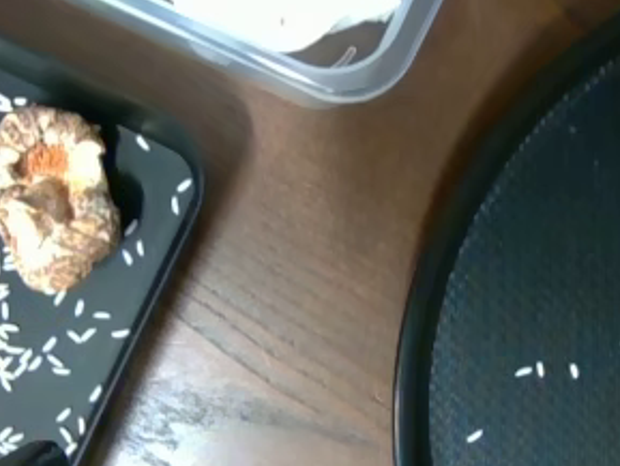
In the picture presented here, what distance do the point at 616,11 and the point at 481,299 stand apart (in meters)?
0.126

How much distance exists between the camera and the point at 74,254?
0.835ft

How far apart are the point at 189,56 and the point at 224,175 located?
0.047 metres

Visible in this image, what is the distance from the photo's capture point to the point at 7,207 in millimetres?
255

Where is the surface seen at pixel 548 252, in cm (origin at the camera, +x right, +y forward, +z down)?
(9.5, 26.9, 0.8)

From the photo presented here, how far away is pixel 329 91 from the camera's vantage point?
272mm

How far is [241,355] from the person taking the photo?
0.275m

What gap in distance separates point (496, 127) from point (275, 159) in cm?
8.7

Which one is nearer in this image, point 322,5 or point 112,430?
point 322,5

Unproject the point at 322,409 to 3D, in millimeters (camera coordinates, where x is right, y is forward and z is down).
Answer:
(6, 275, 69)

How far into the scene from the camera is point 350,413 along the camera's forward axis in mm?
275

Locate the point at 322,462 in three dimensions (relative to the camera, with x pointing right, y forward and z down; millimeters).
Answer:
(6, 275, 90)

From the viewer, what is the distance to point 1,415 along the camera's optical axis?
27.3 centimetres

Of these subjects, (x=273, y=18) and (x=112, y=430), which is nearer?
(x=273, y=18)

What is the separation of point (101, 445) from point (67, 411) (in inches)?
0.73

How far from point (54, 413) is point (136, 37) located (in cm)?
14.4

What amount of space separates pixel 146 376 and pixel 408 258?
0.110 m

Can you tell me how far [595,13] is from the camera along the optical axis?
27.3cm

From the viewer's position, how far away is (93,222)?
0.257 meters

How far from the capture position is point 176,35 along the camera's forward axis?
0.274 meters
